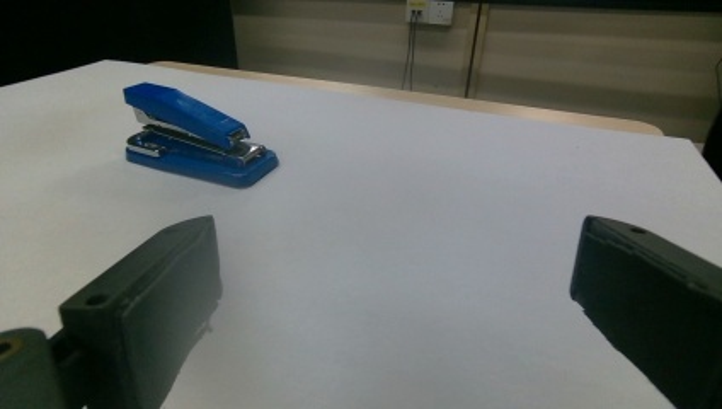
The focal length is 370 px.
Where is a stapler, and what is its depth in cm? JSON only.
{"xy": [191, 142], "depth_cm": 29.4}
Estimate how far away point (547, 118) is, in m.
0.441
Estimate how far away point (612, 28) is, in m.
1.194
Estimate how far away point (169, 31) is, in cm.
106.1
